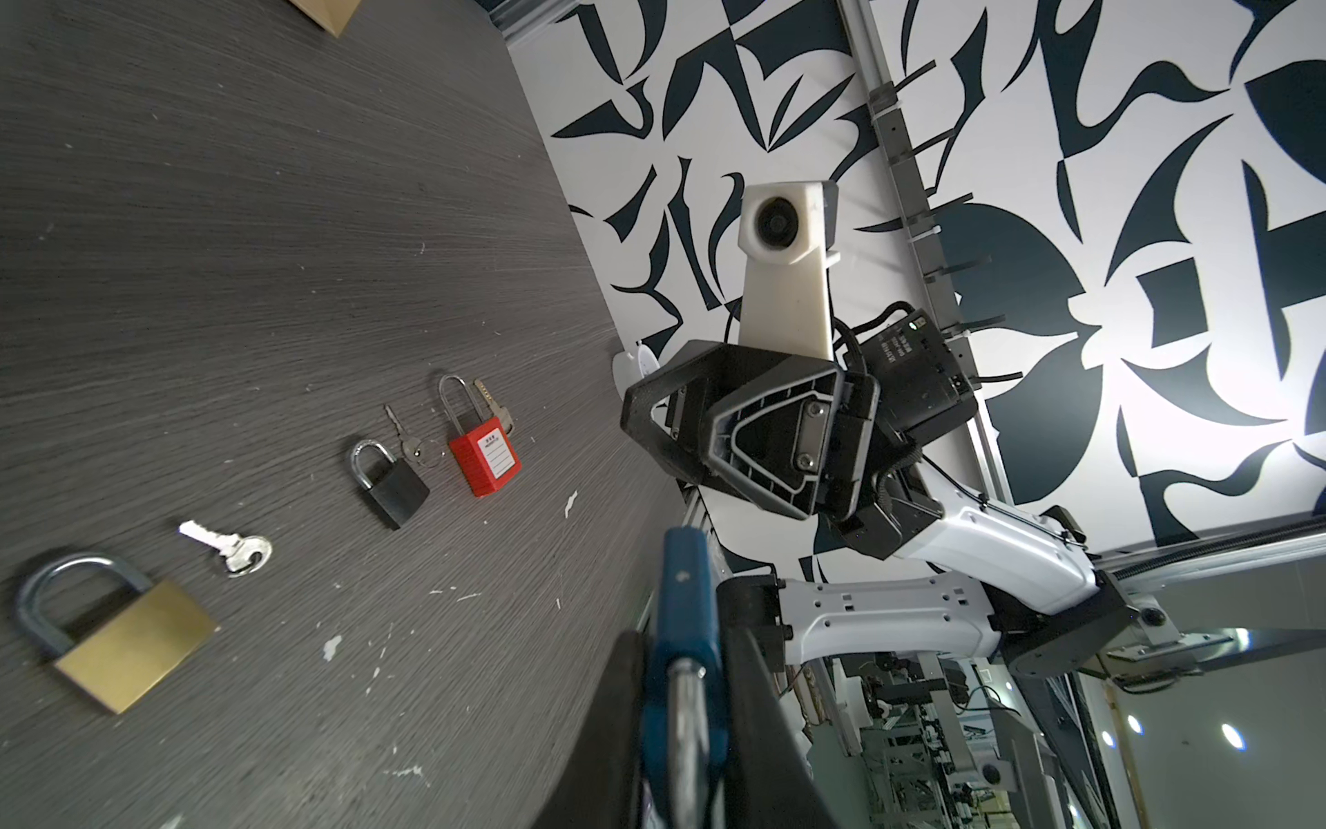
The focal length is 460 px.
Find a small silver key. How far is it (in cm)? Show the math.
Pixel: (494, 407)
Endpoints: (476, 378), (512, 430)
Span in the image = sqrt((512 - 476)^2 + (430 - 378)^2) = 63 px
Actual span: about 5.1 cm
Depth = focal length * actual span / span in the image = 460 * 5.1 / 63 = 37.2 cm
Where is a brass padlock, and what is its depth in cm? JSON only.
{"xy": [135, 649], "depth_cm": 16.8}
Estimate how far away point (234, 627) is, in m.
0.202
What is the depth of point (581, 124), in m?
0.709
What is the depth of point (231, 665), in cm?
19.7
